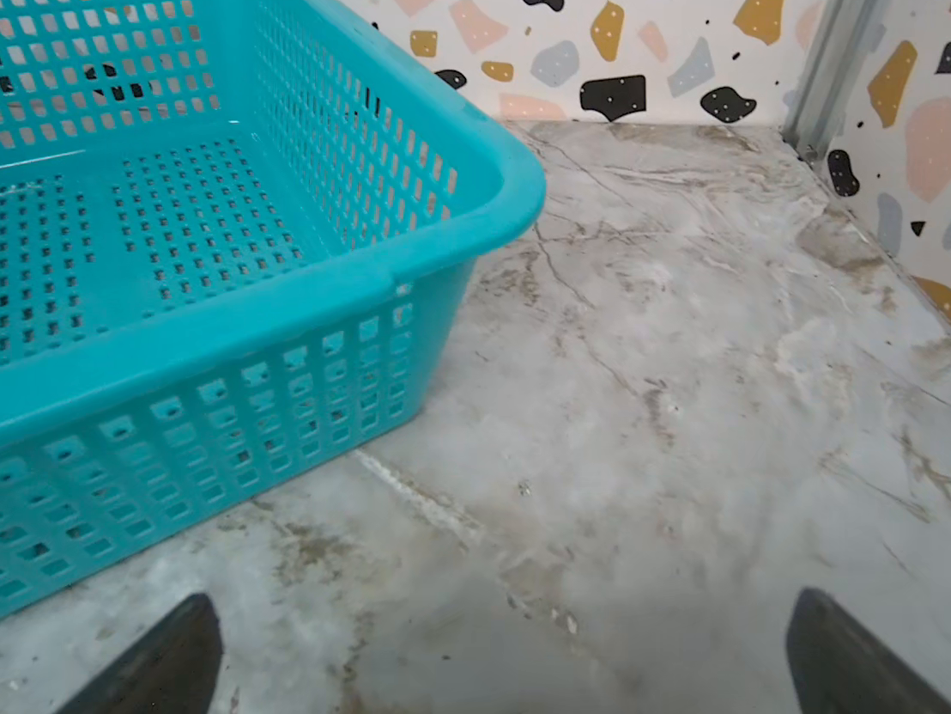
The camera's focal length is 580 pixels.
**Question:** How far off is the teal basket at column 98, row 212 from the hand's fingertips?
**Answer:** 32.9 centimeters.

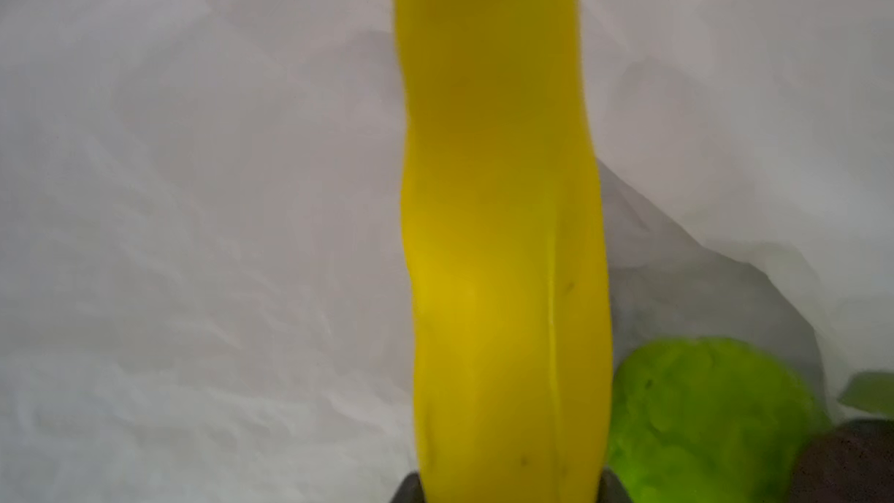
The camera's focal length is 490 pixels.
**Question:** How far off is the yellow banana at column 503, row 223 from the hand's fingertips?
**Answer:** 5.6 centimeters.

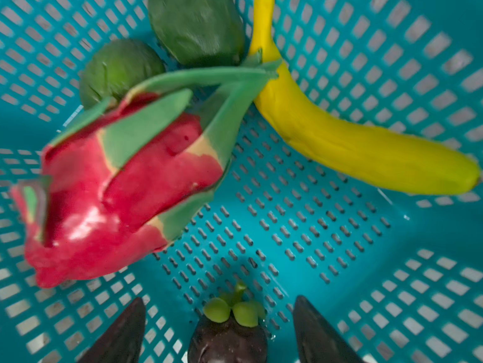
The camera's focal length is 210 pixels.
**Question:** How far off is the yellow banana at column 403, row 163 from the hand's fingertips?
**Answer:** 12.2 centimeters.

